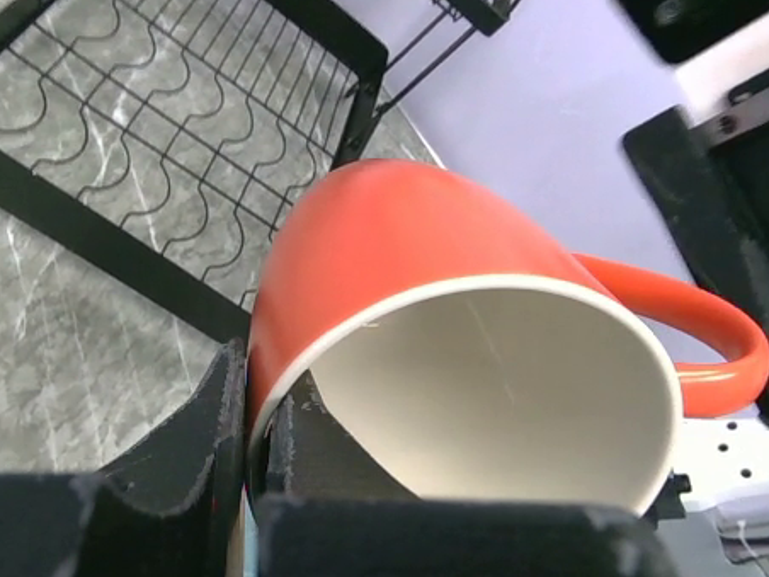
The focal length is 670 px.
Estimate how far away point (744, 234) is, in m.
0.197
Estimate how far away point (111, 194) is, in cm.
49.3
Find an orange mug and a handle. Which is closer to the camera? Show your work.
Orange mug: at (487, 358), depth: about 17.3 cm
Handle: at (717, 390), depth: about 13.6 cm
Compare the depths: 13.6 < 17.3
Answer: handle
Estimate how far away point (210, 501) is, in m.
0.069
